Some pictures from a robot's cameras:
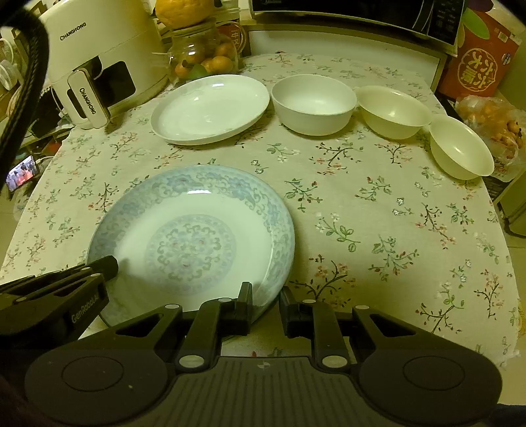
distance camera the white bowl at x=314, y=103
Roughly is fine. About 321 millimeters.
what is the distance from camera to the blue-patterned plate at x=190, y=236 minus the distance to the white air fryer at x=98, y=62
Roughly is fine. About -67 millimeters.
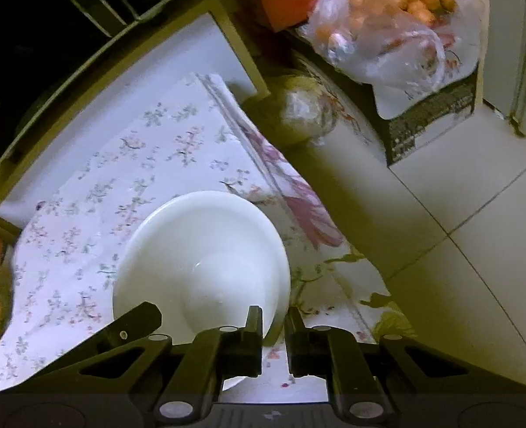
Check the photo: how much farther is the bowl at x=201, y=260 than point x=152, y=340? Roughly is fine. About 108 millimeters.
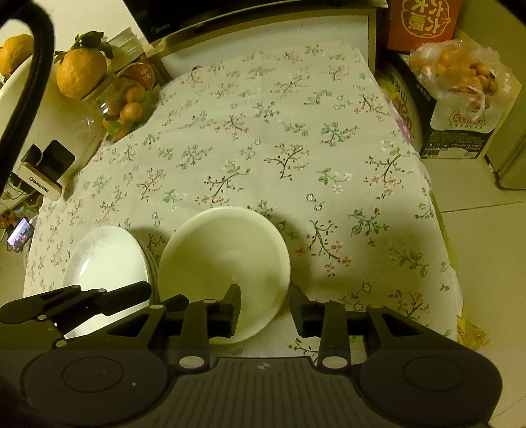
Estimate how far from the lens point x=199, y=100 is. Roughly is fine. About 385 millimeters.
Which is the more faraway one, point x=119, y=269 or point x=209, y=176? Point x=209, y=176.
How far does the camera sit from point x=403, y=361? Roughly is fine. About 51 millimeters.
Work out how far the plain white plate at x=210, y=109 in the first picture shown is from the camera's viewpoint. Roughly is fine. About 337 millimeters.
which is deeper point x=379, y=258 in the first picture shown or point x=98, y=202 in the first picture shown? Point x=98, y=202 in the first picture shown.
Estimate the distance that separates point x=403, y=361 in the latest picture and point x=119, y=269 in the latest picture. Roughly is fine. About 301 millimeters.
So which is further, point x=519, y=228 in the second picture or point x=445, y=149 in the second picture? Point x=445, y=149 in the second picture.
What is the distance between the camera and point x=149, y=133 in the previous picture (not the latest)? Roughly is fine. About 394 millimeters.
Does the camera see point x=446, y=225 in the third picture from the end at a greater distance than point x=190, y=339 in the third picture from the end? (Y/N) Y.
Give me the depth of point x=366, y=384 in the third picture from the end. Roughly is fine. About 45 millimeters.
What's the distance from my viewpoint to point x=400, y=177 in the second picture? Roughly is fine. About 570 millimeters.
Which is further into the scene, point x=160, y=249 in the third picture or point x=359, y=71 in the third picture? Point x=359, y=71 in the third picture.
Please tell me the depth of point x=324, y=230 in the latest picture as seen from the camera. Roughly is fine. About 243 millimeters.
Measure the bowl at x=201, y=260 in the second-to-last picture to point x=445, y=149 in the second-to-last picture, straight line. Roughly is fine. About 556 millimeters.
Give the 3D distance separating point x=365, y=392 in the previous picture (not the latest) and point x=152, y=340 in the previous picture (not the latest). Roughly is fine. About 59 millimeters.
